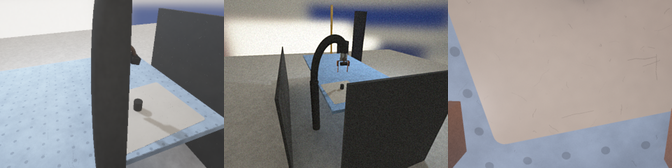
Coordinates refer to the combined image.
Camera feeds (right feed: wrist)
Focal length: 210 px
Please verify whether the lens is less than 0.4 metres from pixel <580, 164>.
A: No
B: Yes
B

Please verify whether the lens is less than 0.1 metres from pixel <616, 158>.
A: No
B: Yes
A

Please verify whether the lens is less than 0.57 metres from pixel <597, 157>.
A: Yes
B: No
A

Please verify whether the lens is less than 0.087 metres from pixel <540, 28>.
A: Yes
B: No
B

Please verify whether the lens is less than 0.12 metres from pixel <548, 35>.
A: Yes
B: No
B

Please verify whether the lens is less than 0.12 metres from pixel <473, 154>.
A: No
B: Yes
A

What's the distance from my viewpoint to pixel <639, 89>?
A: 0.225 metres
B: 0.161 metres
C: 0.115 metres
A

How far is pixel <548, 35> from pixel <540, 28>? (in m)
0.010 metres

